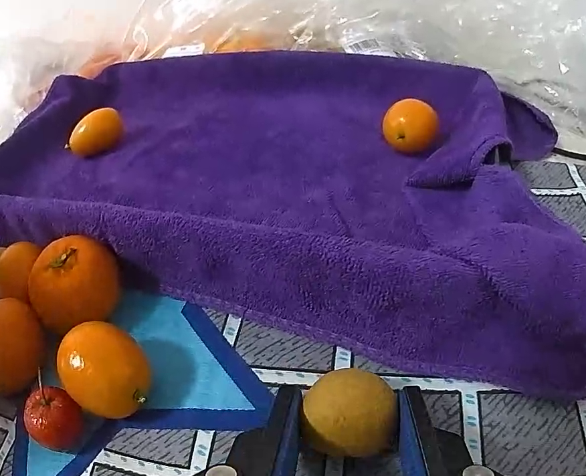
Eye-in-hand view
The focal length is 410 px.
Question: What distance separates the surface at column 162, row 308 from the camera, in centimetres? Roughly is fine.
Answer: 16 centimetres.

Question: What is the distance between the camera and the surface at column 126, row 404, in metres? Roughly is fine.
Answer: 0.12 metres.

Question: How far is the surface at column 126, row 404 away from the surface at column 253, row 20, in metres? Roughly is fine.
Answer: 0.37 metres.

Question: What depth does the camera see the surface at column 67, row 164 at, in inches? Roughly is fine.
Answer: 11 inches.

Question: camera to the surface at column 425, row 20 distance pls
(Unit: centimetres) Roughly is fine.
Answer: 31 centimetres.

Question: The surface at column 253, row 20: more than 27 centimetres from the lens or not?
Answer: Yes.

